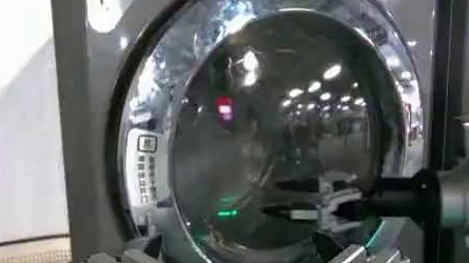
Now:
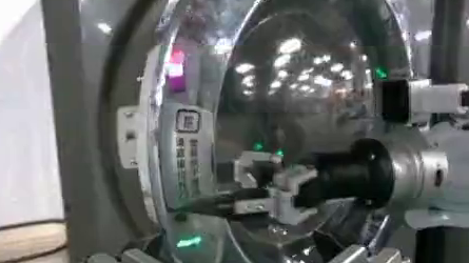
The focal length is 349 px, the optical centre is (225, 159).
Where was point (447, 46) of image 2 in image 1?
[451, 69]
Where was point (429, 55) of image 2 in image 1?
[433, 78]
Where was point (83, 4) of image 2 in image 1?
[91, 35]
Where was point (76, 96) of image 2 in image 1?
[83, 120]
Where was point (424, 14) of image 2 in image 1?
[424, 36]
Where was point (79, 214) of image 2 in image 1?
[84, 230]
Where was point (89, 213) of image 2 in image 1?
[93, 230]
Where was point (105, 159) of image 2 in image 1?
[109, 179]
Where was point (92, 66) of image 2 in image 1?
[98, 93]
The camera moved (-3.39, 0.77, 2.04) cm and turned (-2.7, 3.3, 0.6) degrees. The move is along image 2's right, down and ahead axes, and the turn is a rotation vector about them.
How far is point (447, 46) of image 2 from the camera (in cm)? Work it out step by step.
Same point in image 1: (451, 69)
Lens distortion: small
Without the rotation = (451, 69) rotated by (2.7, -3.3, -0.6) degrees = (425, 52)
Shift in x = 425 - 447 = -22 px
Pixels from centre = 425 - 225 = 200 px
Depth = (focal length · move right - pixels from centre · move ahead) / shift = (349 · (-3.39) - 200 · 2.04) / (-22) = (-1183.11 - 408) / (-22) = -1591.11 / (-22) = 72.3 cm
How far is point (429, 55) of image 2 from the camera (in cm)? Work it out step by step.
Same point in image 1: (433, 78)
Lens distortion: small
Without the rotation = (433, 78) rotated by (2.7, -3.3, -0.6) degrees = (408, 61)
Shift in x = 408 - 429 = -21 px
Pixels from centre = 408 - 225 = 183 px
Depth = (focal length · move right - pixels from centre · move ahead) / shift = (349 · (-3.39) - 183 · 2.04) / (-21) = (-1183.11 - 373.32) / (-21) = -1556.43 / (-21) = 74.1 cm
